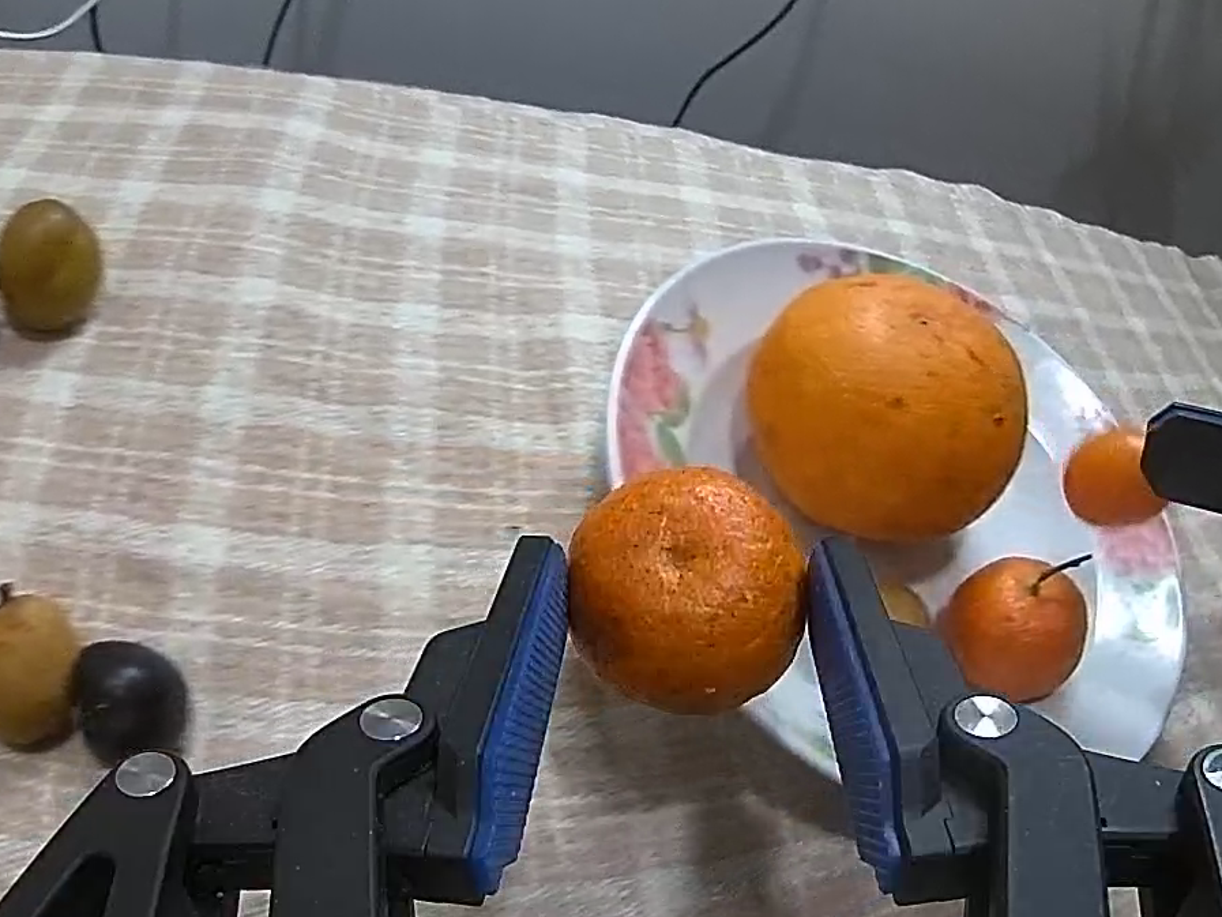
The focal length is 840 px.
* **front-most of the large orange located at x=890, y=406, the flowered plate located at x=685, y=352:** the large orange
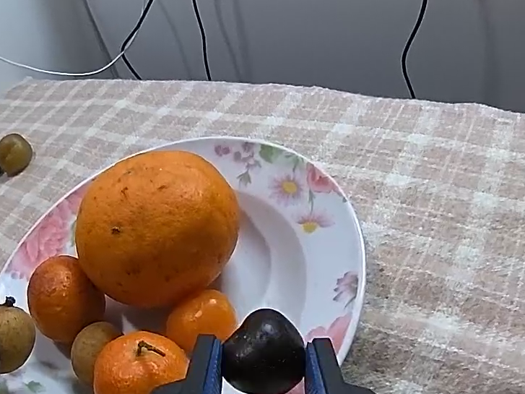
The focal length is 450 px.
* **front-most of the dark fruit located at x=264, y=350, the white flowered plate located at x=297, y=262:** the dark fruit
